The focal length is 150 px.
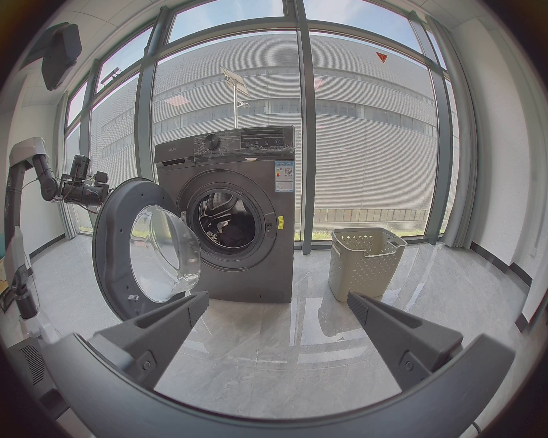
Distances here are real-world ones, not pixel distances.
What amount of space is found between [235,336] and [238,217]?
1.807ft

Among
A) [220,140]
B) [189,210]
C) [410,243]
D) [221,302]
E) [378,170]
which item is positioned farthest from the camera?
[410,243]

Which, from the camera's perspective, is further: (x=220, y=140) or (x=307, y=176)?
(x=307, y=176)

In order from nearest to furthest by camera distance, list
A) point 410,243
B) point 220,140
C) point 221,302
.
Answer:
point 220,140 → point 221,302 → point 410,243

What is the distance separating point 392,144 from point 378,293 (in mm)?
1155

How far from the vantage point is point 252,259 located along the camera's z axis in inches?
25.36

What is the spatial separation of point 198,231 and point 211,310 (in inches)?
17.27

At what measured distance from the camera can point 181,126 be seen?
1019 millimetres

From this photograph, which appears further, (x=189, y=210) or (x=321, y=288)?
(x=321, y=288)

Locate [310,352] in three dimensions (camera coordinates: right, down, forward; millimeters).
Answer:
(148, 553, 471)

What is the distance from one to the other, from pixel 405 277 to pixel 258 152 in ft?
3.999

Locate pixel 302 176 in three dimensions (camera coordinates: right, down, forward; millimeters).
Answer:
(209, -315, 1081)

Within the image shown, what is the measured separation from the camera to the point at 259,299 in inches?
28.41

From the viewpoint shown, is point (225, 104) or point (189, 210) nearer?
point (189, 210)

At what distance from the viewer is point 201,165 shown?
507 mm

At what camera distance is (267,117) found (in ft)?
3.242

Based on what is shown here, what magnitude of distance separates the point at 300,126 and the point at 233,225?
0.889 meters

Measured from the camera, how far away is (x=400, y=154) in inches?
38.72

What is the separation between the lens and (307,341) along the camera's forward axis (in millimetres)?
521

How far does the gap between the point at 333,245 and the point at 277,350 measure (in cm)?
57.1

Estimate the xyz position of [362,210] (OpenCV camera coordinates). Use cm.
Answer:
(75.3, -7.1, 116.6)

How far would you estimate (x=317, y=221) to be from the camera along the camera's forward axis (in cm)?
120.8

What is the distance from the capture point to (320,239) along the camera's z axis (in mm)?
1267
